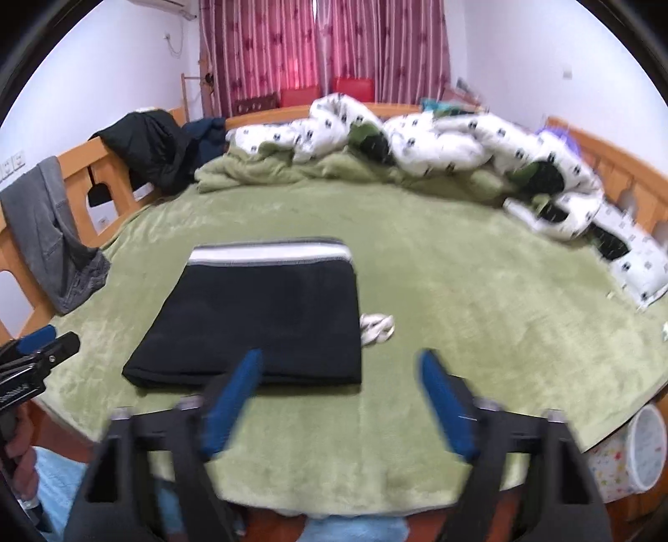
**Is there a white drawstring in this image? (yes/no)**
Yes

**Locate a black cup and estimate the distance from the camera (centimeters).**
No black cup in this image

